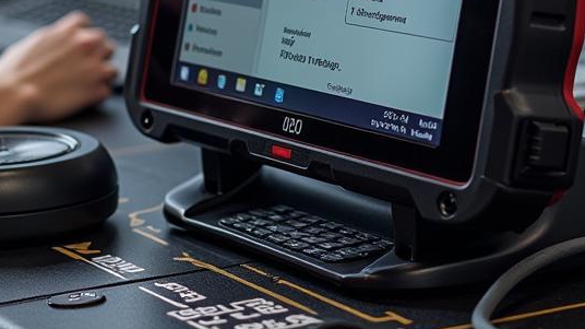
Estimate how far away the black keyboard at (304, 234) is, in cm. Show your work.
Edge pixels: (230, 213), (377, 258)
Physical span: about 9.8 cm
Span in the image = sqrt((377 - 230)^2 + (258 - 213)^2) = 154 px
Focal length: about 1730 px
Distance from the camera = focal length * physical span / span in the image = 1730 * 9.8 / 154 = 110.1 cm
